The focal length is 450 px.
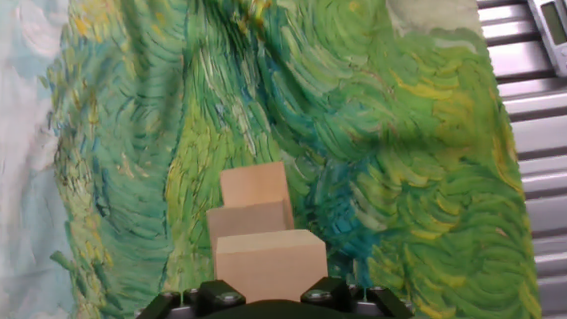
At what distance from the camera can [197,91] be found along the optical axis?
45.6 centimetres

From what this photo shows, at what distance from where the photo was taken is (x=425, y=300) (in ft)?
1.45

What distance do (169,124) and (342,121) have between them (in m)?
0.17

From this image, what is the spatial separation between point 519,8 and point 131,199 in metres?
0.43

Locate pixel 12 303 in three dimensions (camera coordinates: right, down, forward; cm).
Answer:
(-26.6, 14.1, 44.3)

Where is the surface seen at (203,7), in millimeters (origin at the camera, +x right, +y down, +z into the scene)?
(-81, -154, 459)

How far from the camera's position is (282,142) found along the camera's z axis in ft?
1.46

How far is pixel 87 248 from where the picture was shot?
0.45 m

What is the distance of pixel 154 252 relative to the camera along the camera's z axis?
44.5 centimetres

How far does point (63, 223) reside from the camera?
0.45 metres

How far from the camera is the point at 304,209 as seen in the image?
0.45m

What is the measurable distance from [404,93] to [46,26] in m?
0.37

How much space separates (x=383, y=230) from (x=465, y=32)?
21.4 centimetres

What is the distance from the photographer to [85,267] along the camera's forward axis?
445mm

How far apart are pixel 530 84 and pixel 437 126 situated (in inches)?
4.23

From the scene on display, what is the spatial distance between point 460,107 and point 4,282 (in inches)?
18.84

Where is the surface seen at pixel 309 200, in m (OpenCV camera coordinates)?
(0.026, 0.041, 0.446)

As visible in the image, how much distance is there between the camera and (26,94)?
18.13 inches
